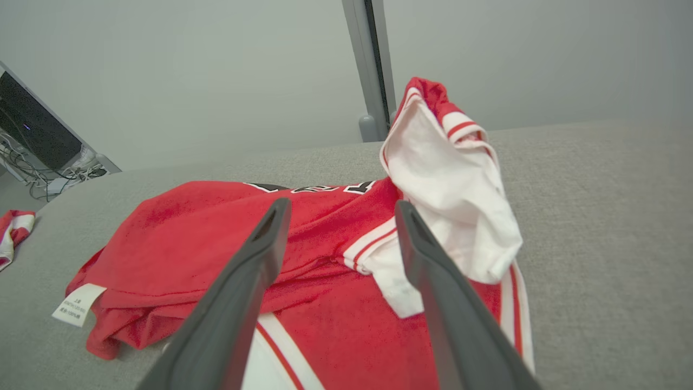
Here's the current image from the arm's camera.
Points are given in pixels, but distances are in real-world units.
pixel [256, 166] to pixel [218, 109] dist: 40 centimeters.
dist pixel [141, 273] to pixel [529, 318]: 27 centimeters.
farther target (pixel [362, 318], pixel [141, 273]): Pixel [141, 273].
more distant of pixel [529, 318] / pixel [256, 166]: Pixel [256, 166].
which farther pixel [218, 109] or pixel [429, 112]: Pixel [218, 109].
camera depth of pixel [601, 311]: 14 centimeters.
